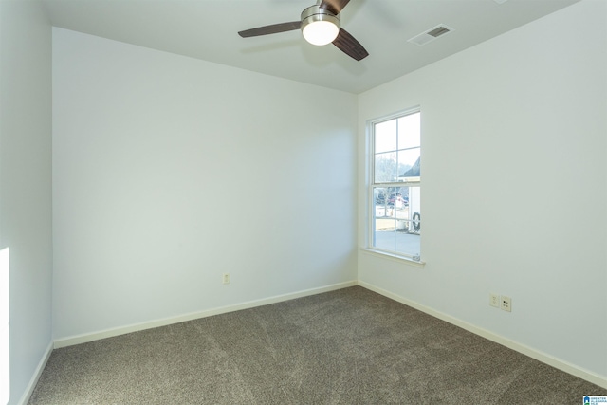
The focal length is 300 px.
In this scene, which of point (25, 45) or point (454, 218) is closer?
point (25, 45)

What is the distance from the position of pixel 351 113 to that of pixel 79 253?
334 cm

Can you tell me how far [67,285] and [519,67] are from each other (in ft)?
13.4

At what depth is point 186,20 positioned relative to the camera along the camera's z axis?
2.30 metres

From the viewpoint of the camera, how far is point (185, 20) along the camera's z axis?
2305 mm

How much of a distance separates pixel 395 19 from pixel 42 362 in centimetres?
360

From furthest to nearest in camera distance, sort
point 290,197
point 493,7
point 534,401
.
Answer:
1. point 290,197
2. point 493,7
3. point 534,401

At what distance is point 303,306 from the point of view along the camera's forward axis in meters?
3.29

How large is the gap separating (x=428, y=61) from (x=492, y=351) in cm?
268

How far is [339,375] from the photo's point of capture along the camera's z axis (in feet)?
6.73

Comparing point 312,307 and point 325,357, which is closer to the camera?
point 325,357

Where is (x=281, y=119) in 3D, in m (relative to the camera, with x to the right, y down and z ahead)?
(-0.26, -0.96, 3.45)

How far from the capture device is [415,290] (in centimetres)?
325

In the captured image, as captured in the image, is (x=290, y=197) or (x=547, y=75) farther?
(x=290, y=197)

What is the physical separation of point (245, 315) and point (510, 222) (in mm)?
2593

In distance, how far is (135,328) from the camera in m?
2.70

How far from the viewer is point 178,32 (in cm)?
247

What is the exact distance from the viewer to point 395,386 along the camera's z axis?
6.33ft

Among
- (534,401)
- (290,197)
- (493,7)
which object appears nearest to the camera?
(534,401)

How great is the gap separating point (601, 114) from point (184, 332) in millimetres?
3574

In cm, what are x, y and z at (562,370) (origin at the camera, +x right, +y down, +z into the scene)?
(184, 119, 211)

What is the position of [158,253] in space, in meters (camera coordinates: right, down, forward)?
(-1.37, 0.49, 2.81)

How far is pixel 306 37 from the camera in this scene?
172cm
